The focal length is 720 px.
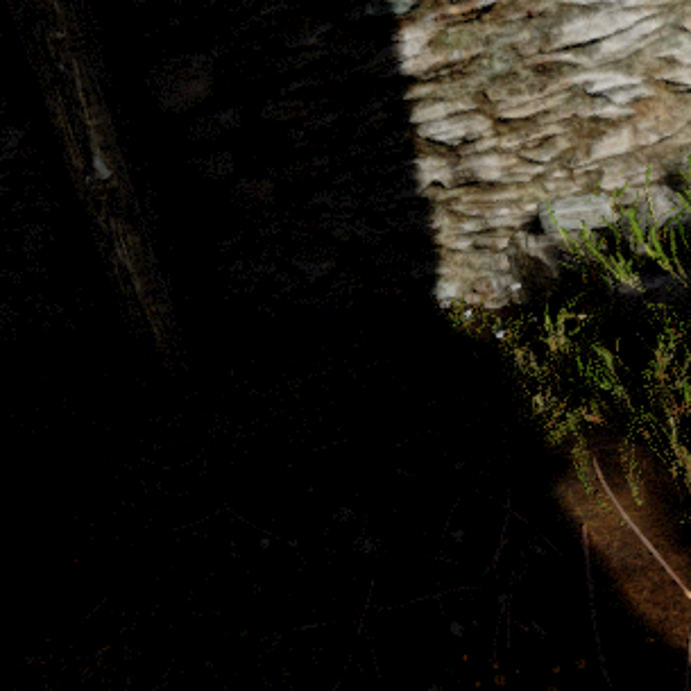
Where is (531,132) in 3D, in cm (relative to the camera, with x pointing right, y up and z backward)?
(88, 106, -348)

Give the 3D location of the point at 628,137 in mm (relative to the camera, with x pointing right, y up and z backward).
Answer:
(1295, 997, -3392)

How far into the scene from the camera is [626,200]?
3544 mm

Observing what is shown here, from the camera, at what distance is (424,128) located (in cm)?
356

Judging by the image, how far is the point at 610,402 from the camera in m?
3.16

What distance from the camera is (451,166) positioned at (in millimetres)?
3634

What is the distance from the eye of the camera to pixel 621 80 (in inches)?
129

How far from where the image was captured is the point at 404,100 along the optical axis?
3.52 metres

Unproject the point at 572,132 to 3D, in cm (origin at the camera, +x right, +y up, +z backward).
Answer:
(106, 104, -344)

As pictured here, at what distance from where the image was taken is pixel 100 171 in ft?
12.2

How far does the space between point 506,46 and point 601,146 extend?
647 mm

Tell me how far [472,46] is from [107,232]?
2164 millimetres

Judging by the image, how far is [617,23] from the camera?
10.3 ft

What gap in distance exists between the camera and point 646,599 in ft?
8.41
